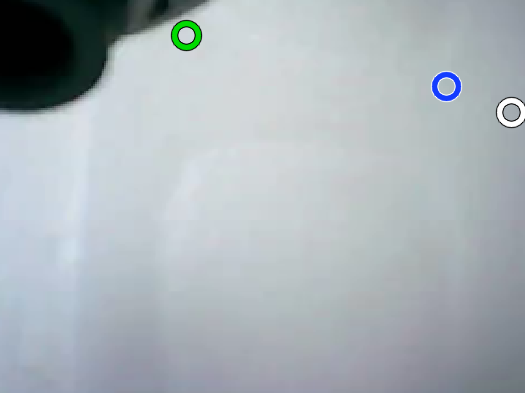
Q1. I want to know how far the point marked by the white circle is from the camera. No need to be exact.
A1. 21 cm

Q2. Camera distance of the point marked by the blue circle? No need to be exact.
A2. 20 cm

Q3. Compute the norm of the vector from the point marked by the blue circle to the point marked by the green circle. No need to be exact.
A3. 11 cm

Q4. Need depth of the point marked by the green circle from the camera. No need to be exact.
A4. 20 cm

